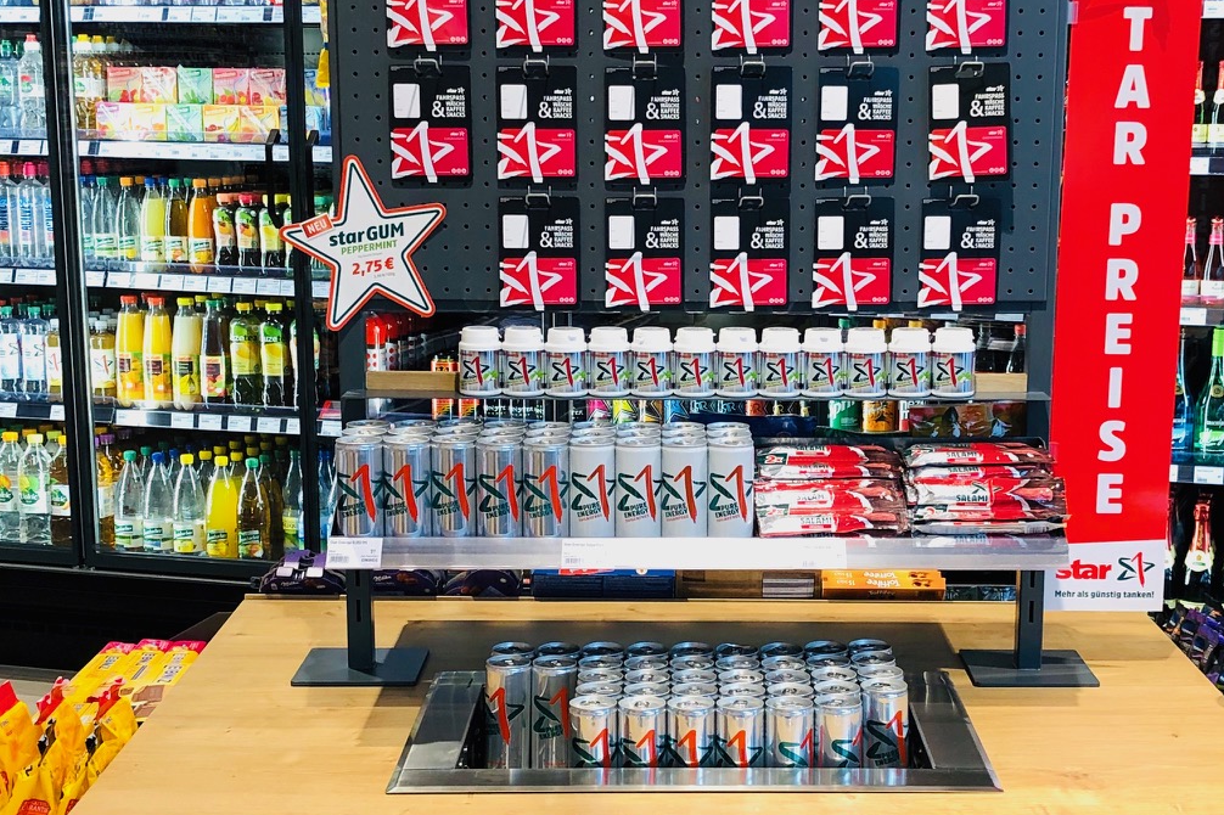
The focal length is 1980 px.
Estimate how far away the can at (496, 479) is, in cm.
231.4
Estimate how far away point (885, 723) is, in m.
2.243
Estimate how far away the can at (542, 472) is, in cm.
231.4
